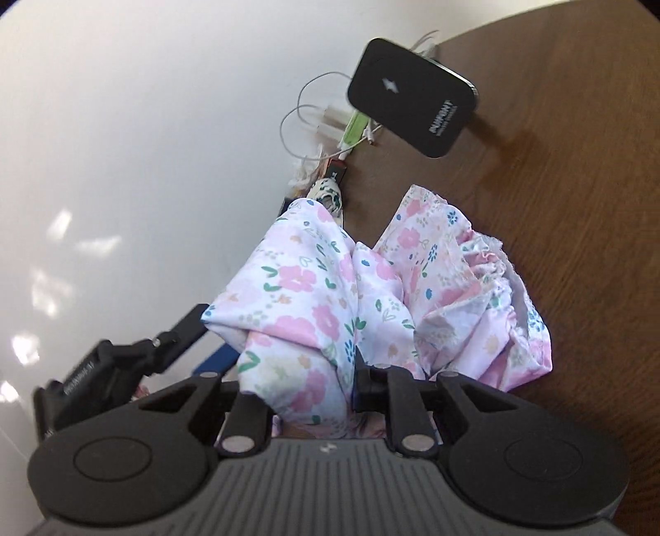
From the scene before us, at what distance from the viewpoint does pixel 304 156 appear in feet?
2.24

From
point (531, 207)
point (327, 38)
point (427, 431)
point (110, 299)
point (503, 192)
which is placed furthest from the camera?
point (110, 299)

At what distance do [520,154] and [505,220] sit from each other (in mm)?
41

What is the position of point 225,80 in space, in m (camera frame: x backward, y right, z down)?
(-0.573, -0.241, -0.460)

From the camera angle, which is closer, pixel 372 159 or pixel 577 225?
pixel 577 225

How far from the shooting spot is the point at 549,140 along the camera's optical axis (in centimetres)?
11.3

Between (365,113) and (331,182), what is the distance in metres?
0.34

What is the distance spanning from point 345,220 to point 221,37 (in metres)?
0.54

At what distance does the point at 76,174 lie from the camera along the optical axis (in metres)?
0.65

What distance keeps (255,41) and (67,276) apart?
101.2 centimetres

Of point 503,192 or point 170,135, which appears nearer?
point 503,192

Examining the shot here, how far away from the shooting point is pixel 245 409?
69 mm

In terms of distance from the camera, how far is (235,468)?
0.05m

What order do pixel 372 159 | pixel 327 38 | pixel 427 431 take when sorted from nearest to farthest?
pixel 427 431, pixel 372 159, pixel 327 38

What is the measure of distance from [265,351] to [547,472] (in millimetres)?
78

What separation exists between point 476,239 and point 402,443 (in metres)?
0.11

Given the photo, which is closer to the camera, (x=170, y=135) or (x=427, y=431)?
(x=427, y=431)

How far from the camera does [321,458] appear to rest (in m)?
0.05

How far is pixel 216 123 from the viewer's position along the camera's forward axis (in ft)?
2.07

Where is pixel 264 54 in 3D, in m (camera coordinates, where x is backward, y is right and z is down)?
(-0.546, -0.146, -0.506)

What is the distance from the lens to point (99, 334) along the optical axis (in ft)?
3.23

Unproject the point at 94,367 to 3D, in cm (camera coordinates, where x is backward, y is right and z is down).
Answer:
(-13.6, -13.7, 5.1)

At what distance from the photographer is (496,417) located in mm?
59
